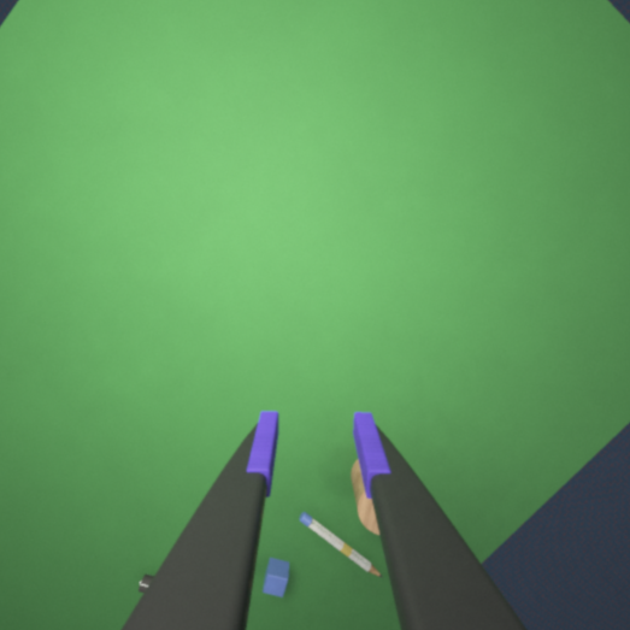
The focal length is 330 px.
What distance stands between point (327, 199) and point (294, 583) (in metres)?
0.39

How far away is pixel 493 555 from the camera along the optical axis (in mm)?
1186

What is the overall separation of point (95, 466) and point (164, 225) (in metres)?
0.25

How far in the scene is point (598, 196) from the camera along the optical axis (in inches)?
11.76

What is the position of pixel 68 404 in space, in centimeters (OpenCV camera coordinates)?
(-24.0, 8.6, 31.6)

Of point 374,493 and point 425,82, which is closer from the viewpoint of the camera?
point 374,493

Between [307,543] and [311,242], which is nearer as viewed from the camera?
[311,242]

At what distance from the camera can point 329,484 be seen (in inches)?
13.05

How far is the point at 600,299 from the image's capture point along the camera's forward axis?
0.31 meters

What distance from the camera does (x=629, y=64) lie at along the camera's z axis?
0.28 m

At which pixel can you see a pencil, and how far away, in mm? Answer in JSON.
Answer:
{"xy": [337, 543], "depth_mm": 330}

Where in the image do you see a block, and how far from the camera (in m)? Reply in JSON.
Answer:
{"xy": [276, 577], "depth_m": 0.321}

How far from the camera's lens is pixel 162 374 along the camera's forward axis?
313mm

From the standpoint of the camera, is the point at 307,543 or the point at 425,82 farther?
the point at 307,543

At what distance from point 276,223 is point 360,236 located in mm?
77

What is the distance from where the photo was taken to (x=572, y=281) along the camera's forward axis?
12.15 inches

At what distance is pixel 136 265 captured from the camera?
29.9 centimetres

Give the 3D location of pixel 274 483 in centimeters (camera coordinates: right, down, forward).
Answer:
(-4.1, 16.7, 33.0)

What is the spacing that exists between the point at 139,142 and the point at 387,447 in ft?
1.03
